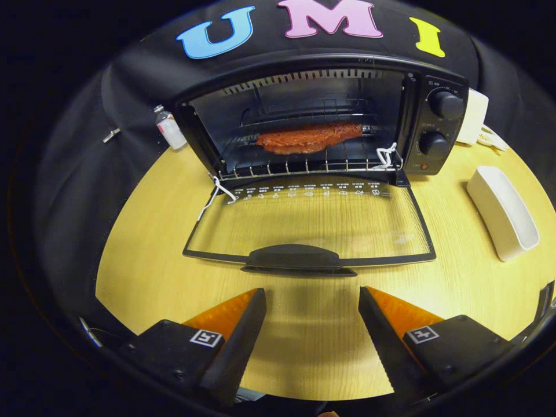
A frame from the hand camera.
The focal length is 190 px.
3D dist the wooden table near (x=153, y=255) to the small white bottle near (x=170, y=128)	16.4 inches
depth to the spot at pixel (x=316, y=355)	4.9 inches
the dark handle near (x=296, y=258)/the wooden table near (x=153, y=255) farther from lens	the wooden table
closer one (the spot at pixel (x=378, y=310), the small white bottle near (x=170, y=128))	the spot at pixel (x=378, y=310)
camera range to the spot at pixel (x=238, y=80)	6.0 inches
